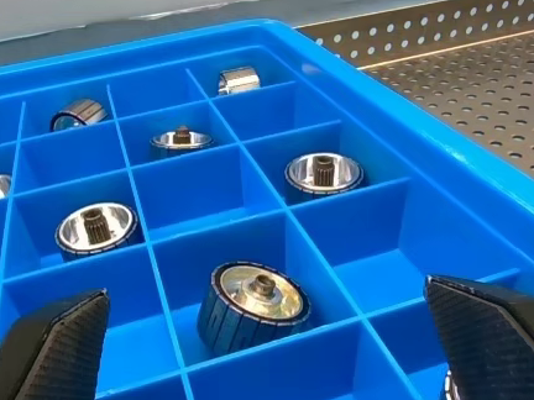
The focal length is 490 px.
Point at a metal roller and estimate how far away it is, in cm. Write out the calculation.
Pixel: (251, 308)
Endpoints: (198, 317), (298, 287)
Apparent span = √((298 − 198)² + (317 − 287)²) = 104 px
Real span ≈ 3.6 cm
Distance from the camera = focal length × real span / apparent span = 490 × 3.6 / 104 = 17.0 cm
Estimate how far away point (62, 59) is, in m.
0.281
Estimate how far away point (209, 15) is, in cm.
52.6
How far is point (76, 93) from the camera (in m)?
0.283
